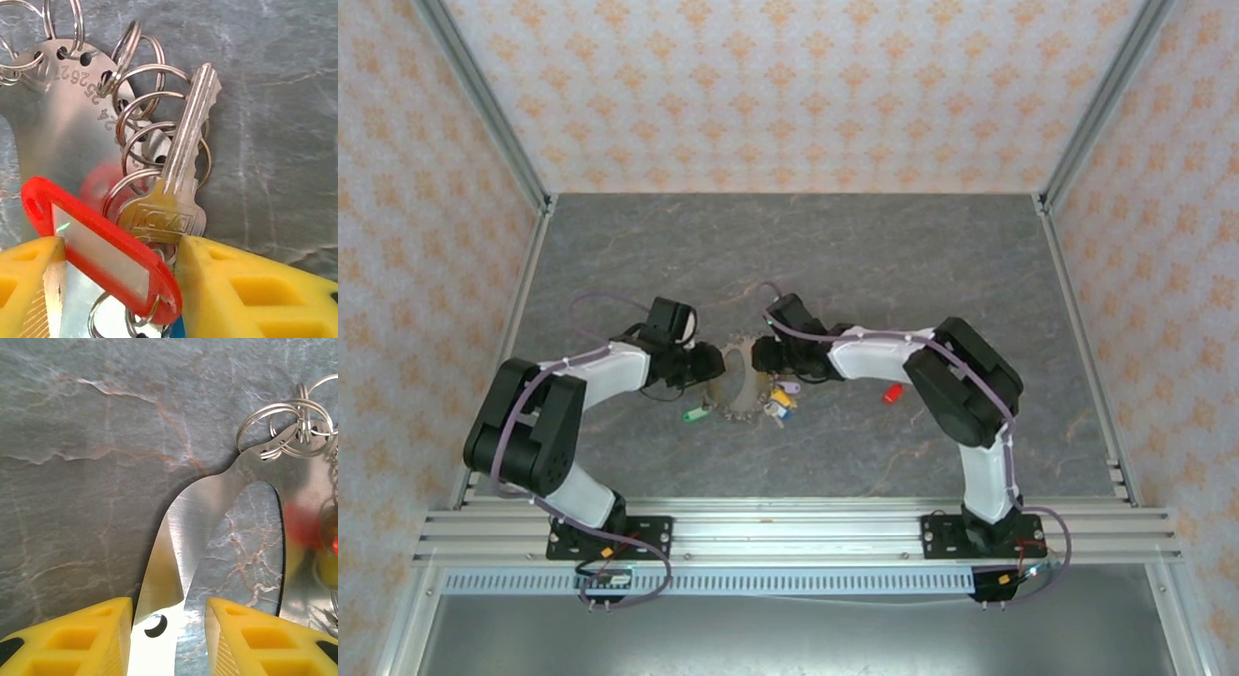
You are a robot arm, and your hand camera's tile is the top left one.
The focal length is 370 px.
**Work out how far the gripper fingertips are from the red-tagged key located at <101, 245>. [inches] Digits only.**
0.5

